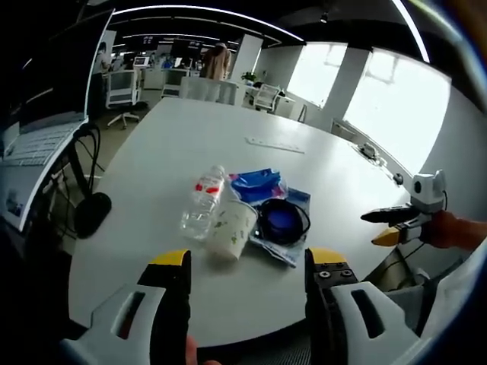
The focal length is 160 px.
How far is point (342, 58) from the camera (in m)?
2.242
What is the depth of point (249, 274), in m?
0.224
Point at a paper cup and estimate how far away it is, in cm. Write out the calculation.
Position in the image: (233, 224)
Edge pixels: (215, 222), (248, 236)
Size in the image = √((248 − 215)² + (236 − 222)²) = 36 px
Actual size ≈ 5.2 cm
Distance = focal length × actual size / size in the image = 160 × 5.2 / 36 = 23.1 cm
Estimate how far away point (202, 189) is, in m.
0.265
